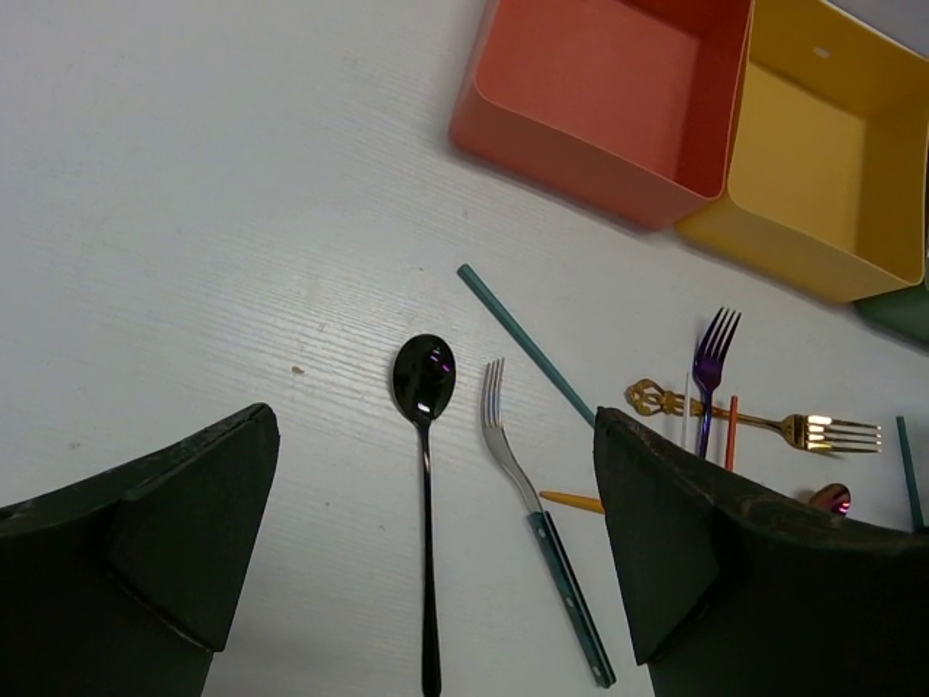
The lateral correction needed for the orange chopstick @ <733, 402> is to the right.
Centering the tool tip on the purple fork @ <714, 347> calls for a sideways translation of 7.8 in to the right.
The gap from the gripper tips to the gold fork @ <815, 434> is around 15.8 in.
